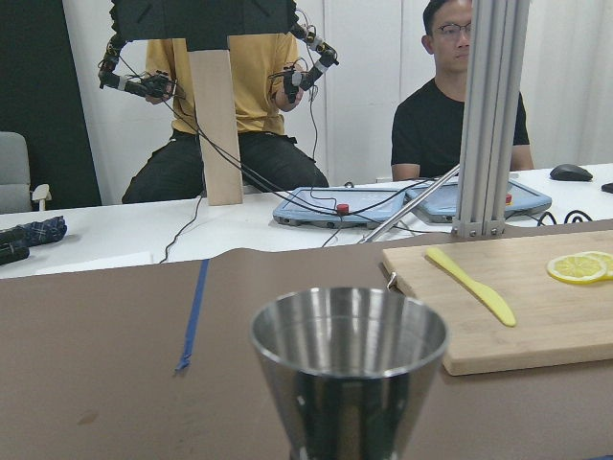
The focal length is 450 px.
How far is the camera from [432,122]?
1.51m

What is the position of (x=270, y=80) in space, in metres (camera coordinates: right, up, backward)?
(-0.131, 0.546, -1.596)

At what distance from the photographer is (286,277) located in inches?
22.31

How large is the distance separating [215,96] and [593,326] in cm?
98.0

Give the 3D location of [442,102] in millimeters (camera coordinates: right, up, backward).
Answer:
(457, 442, -1509)

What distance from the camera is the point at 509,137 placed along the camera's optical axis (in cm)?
59.5

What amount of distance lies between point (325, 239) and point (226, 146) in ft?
1.37

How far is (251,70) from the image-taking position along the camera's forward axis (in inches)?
61.65

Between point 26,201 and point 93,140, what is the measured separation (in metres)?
0.46

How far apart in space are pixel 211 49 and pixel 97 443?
3.197 feet

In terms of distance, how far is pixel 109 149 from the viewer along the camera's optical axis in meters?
2.34

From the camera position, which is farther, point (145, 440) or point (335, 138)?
point (335, 138)

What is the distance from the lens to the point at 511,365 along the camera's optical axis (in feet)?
1.23

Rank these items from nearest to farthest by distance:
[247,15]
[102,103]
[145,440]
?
[145,440] → [247,15] → [102,103]

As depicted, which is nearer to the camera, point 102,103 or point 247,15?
point 247,15

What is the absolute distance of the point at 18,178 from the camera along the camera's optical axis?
6.892 feet

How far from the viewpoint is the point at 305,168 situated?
1431mm

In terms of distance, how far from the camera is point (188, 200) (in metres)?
1.28

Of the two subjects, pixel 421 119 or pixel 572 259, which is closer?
pixel 572 259

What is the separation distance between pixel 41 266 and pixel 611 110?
8.379ft

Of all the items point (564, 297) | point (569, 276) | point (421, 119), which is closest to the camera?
point (564, 297)

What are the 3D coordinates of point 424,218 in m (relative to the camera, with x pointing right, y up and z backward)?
(0.274, 0.034, -1.037)

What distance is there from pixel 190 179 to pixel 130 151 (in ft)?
3.70
